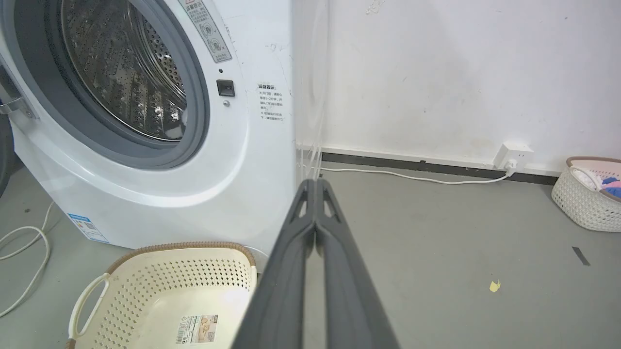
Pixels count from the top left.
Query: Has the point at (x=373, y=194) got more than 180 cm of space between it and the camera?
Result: No.
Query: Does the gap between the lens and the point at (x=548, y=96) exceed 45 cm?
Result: Yes.
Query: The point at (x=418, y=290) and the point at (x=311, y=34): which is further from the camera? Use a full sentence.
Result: Between the point at (x=418, y=290) and the point at (x=311, y=34), the greater distance from the camera belongs to the point at (x=418, y=290).
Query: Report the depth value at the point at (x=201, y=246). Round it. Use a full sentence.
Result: The image puts the point at (x=201, y=246) at a depth of 51 cm.
